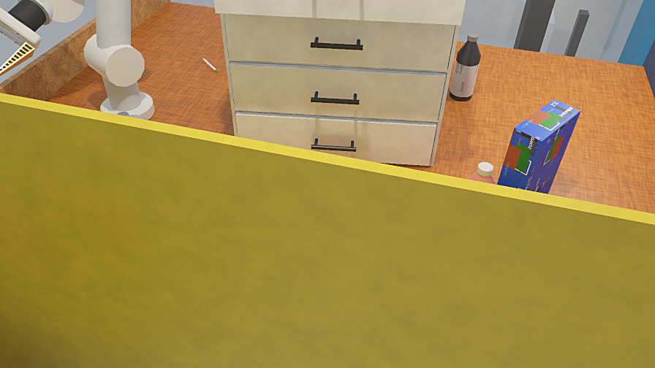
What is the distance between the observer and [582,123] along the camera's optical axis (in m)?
1.482

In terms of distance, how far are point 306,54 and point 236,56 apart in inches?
6.06

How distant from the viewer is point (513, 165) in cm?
110.1

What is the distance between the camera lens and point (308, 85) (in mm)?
1190

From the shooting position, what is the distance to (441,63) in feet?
3.706

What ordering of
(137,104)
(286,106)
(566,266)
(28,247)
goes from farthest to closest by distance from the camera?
(137,104)
(286,106)
(28,247)
(566,266)

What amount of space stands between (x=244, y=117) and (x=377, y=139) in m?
0.321

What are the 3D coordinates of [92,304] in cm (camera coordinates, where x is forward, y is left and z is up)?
(115.1, 50.8, -26.2)

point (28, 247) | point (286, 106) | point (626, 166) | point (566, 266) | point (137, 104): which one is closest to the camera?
point (566, 266)

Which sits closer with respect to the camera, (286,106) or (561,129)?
(561,129)

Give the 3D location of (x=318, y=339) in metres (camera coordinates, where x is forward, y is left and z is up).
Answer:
(0.997, 0.017, -0.292)

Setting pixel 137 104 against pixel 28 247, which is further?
pixel 137 104

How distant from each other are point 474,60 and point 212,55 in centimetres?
83.0

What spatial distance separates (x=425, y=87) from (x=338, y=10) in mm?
280

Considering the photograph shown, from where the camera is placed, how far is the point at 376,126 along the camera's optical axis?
1249mm

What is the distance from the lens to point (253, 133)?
1291mm

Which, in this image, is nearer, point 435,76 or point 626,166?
point 435,76

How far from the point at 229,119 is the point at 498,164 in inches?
28.47

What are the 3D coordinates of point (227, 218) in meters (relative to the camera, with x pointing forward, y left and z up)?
(0.841, 0.158, -0.055)

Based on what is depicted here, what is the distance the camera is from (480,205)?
686 mm

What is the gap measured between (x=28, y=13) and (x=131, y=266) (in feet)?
2.169

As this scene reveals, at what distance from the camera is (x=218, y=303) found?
1.009 metres

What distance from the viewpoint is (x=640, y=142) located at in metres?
1.417
